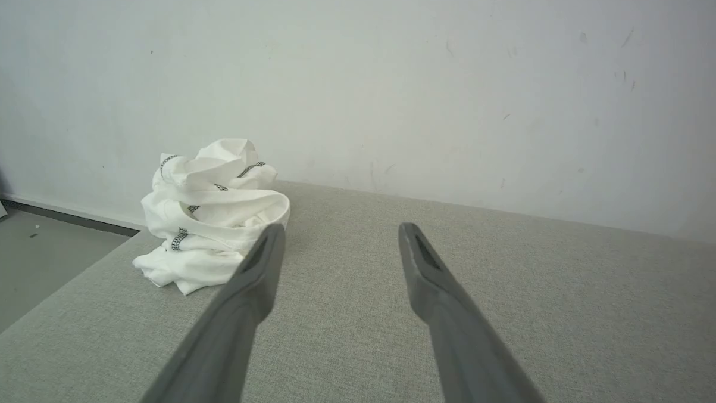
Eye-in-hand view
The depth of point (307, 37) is 53.2 cm.
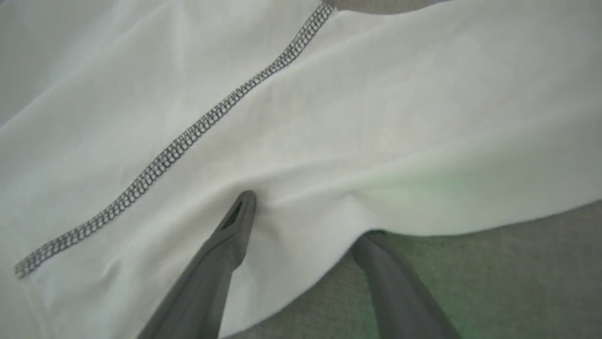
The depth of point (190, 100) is 13.0 cm.
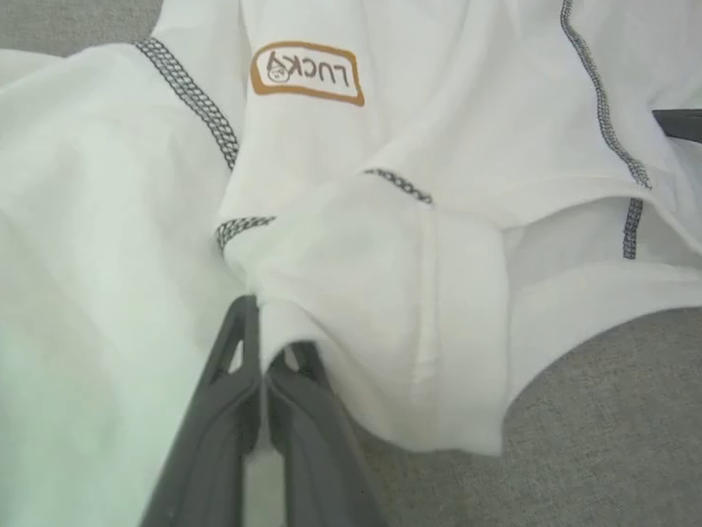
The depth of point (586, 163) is 20.0 cm.
